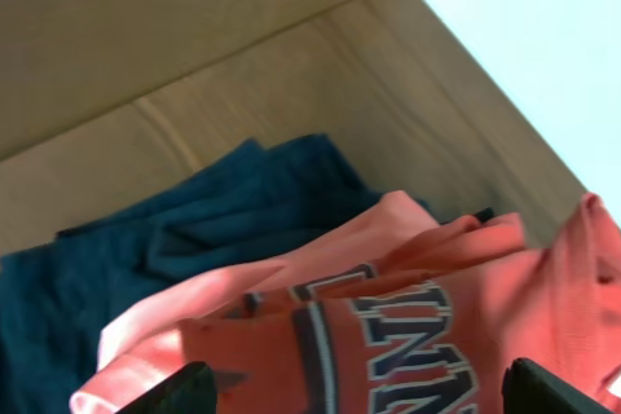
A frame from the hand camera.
The Euclidean distance from the gripper fingertips to the navy garment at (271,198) is 0.246 m.
